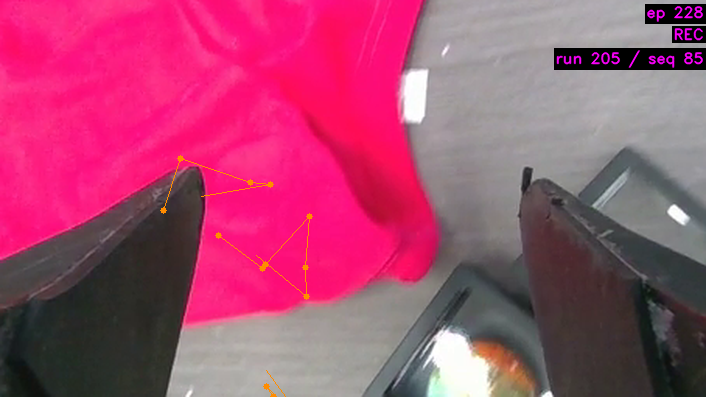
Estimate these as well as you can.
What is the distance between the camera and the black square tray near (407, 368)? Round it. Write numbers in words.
twenty-eight centimetres
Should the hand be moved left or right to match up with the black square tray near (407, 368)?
right
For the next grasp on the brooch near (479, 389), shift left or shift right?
right
